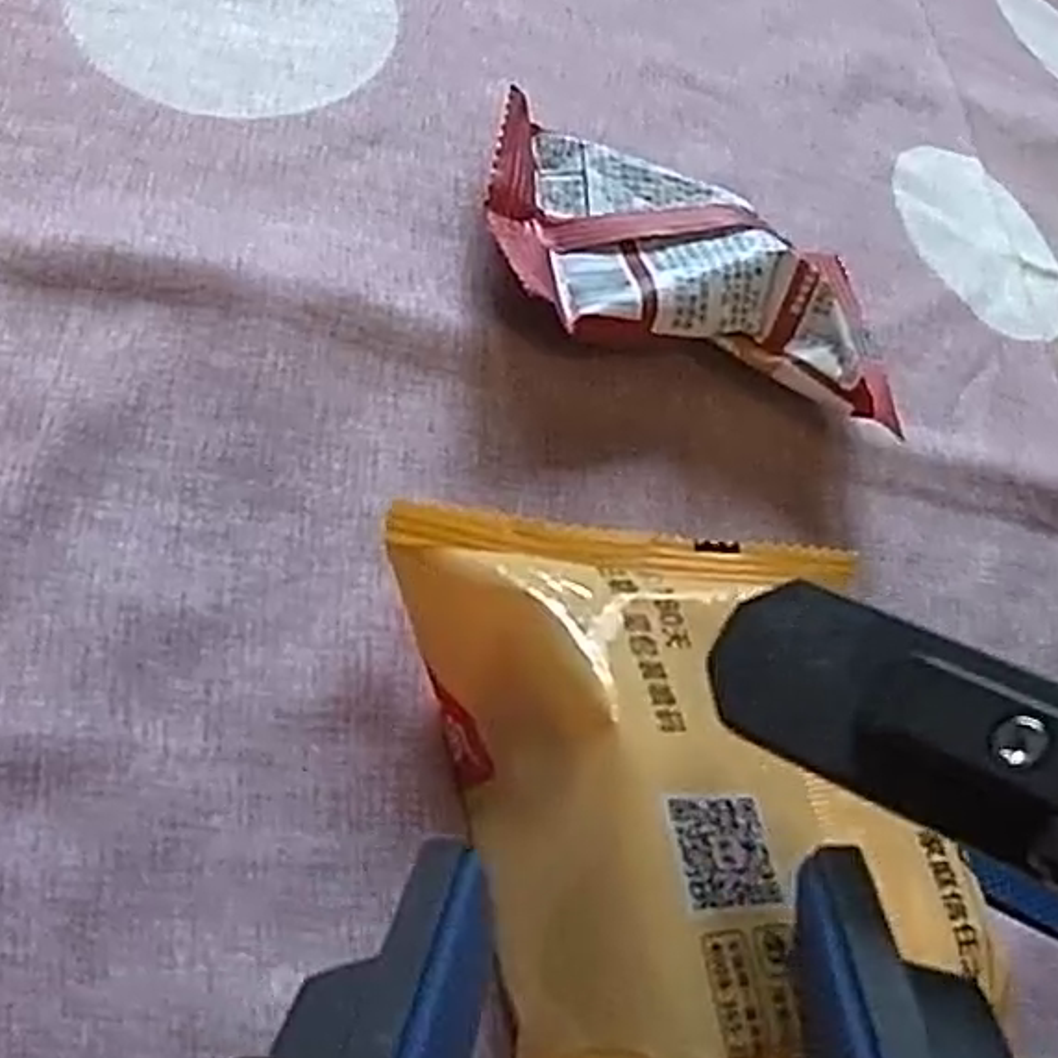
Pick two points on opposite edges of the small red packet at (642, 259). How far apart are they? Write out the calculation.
Real size ≈ 7.9 cm
Endpoints: (488, 184), (887, 378)
Size in the image = √((887 − 488)² + (378 − 184)²) = 444 px
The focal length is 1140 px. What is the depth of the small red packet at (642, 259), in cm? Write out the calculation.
Distance from the camera = focal length × real size / size in the image = 1140 × 7.9 / 444 = 20.3 cm
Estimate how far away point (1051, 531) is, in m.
0.24
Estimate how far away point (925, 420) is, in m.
0.24
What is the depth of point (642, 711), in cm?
13.1
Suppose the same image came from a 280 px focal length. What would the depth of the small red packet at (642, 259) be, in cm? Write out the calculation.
Distance from the camera = focal length × real size / size in the image = 280 × 7.9 / 444 = 5.0 cm
